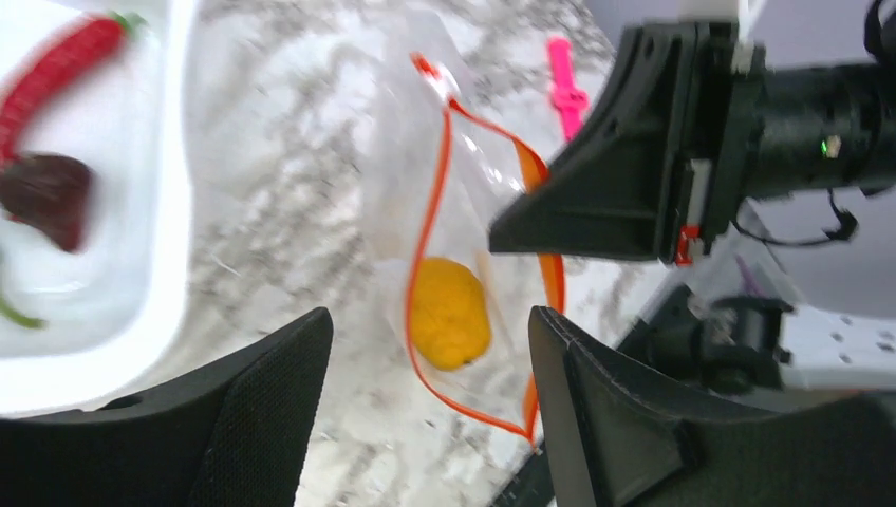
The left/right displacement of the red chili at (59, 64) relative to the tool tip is 0.259 metres to the left.
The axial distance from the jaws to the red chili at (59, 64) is 0.221 metres.
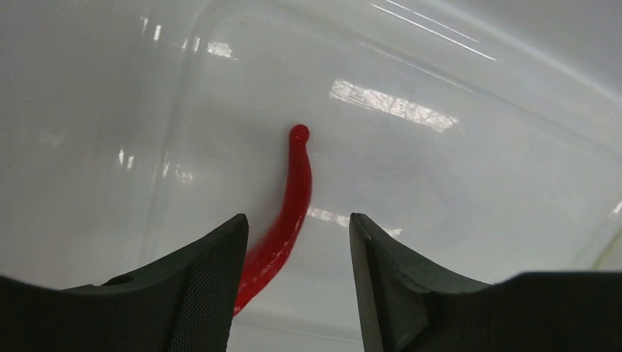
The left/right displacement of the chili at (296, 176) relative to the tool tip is 0.002 metres to the left.
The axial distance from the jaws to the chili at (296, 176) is 0.036 metres.
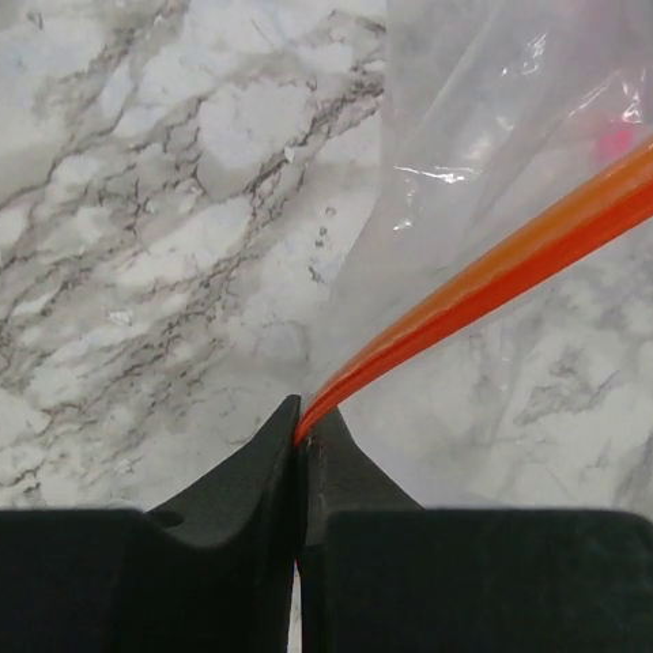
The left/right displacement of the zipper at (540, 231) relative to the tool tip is 0.042 metres to the right.
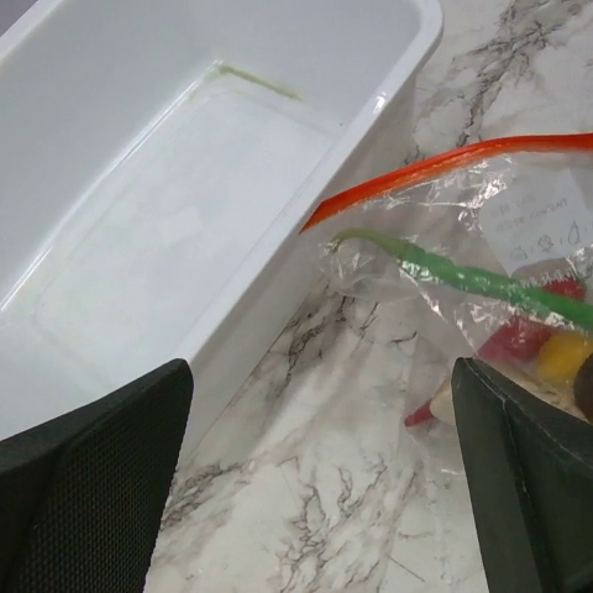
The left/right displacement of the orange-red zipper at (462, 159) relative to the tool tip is 0.086 metres to the right.
